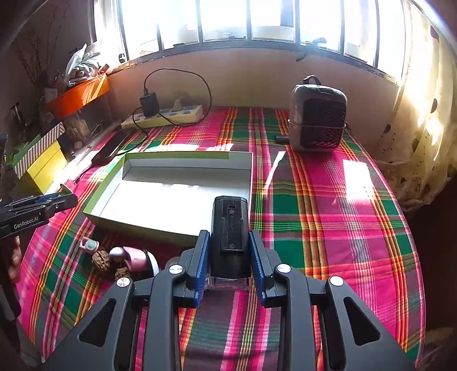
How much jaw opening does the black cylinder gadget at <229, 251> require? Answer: 2.4 cm
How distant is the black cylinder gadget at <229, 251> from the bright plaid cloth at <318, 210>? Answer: 17.8 cm
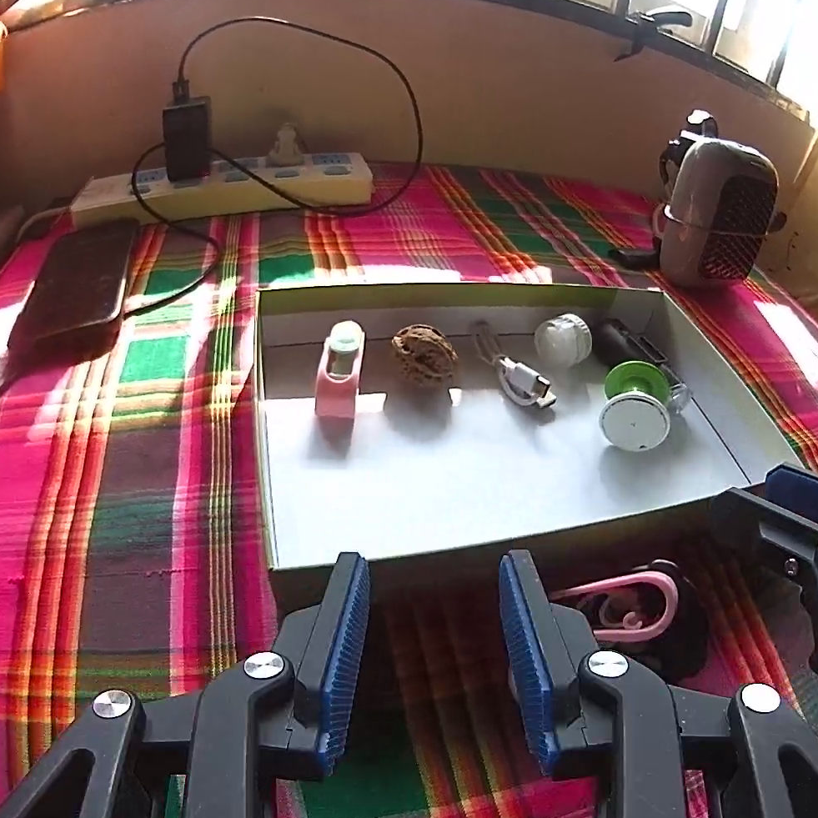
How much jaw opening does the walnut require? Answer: 2.5 cm
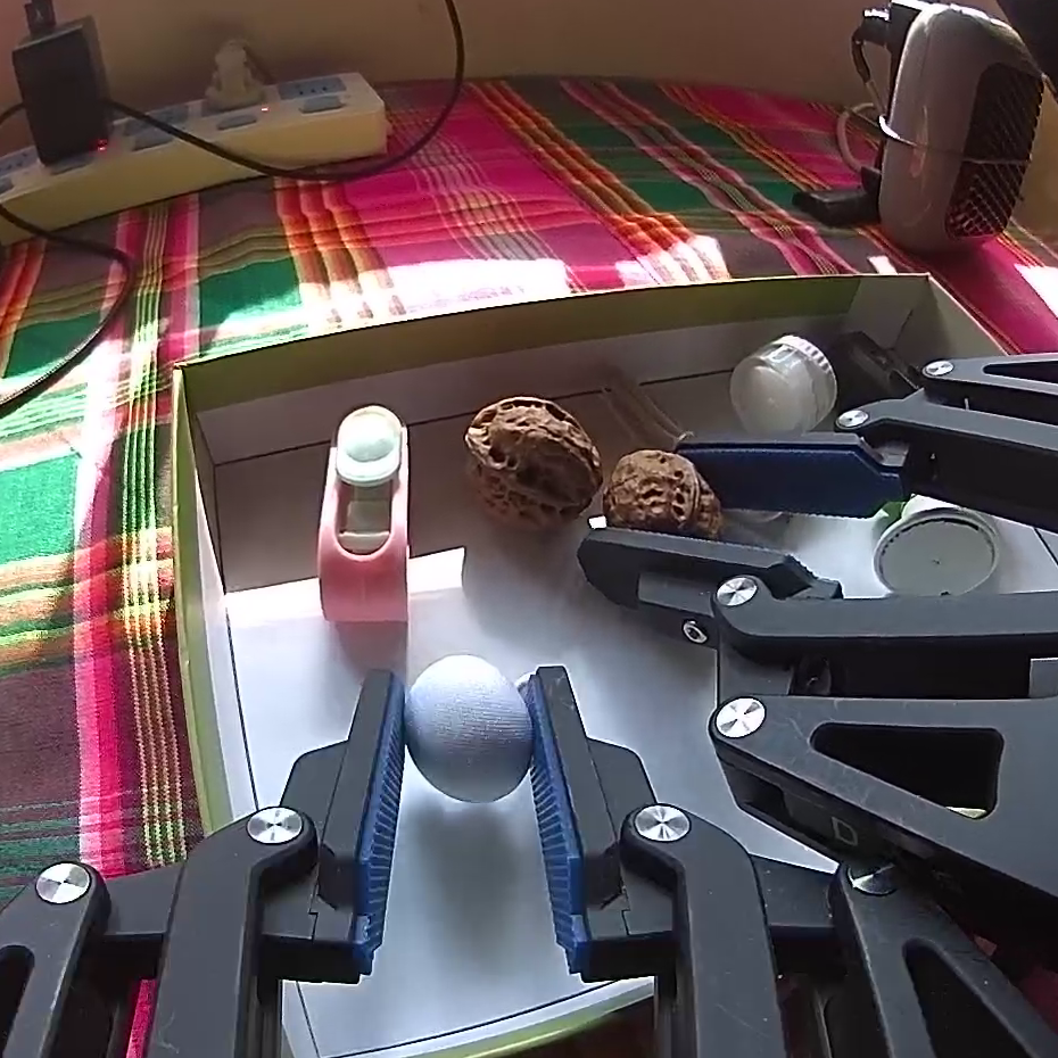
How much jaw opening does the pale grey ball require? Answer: 2.5 cm
